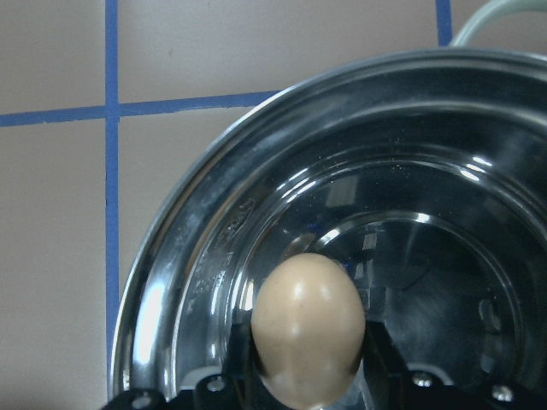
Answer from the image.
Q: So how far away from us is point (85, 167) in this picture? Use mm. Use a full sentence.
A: From the viewpoint of this photo, point (85, 167) is 295 mm away.
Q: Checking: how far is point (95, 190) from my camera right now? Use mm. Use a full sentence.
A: The estimated depth of point (95, 190) from the camera is 293 mm.
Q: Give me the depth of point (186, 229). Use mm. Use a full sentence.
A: In camera coordinates, point (186, 229) has a depth of 153 mm.
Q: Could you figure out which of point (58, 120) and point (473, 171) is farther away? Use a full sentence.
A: Of the two, point (58, 120) and point (473, 171), the farther is point (58, 120).
